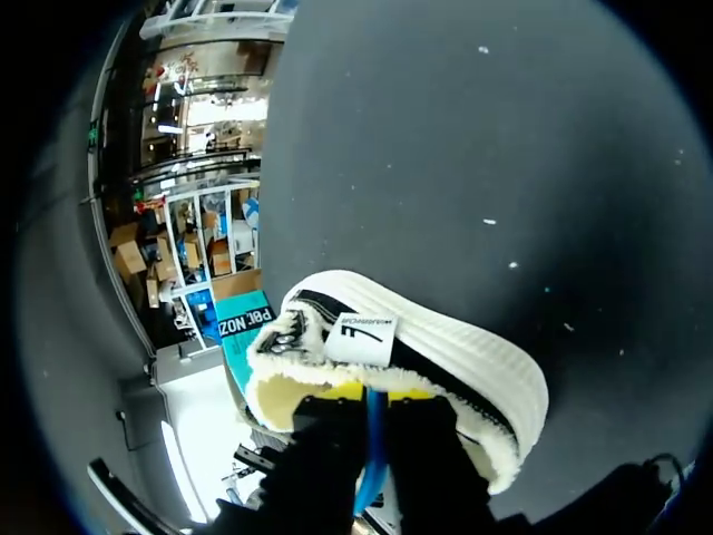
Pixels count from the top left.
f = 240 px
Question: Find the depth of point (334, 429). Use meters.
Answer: 0.067 m

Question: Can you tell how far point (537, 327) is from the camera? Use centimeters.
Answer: 8.8 cm

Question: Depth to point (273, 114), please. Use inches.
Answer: 12.3 in

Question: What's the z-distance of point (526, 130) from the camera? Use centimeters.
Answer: 6.9 cm

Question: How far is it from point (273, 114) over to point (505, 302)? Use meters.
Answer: 0.452 m

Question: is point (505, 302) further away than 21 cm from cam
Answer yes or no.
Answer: No

